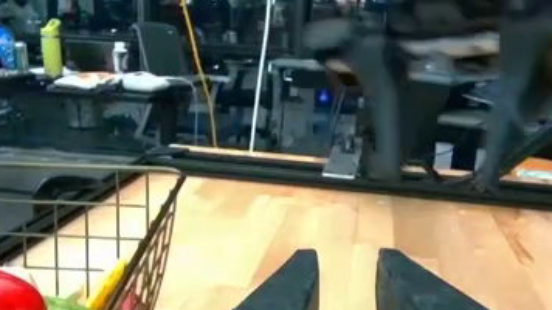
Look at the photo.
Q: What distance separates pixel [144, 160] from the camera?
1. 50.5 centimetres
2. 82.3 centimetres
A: 2. 82.3 centimetres
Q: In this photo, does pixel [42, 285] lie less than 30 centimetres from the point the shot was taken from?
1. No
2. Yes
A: 1. No
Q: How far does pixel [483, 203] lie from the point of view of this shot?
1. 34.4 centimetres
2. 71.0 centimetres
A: 2. 71.0 centimetres
